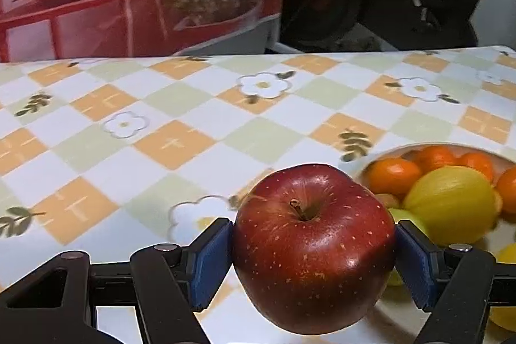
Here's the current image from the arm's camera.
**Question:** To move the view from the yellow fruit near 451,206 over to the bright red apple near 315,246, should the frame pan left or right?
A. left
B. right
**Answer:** A

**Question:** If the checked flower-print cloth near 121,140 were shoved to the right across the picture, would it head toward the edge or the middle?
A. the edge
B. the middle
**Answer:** B

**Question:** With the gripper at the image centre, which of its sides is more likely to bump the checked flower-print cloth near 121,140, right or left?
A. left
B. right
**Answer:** A

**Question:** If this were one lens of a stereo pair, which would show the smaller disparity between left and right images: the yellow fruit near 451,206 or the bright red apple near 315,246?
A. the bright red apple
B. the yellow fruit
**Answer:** B

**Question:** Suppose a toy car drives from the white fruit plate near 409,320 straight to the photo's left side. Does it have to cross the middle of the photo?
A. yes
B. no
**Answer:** A

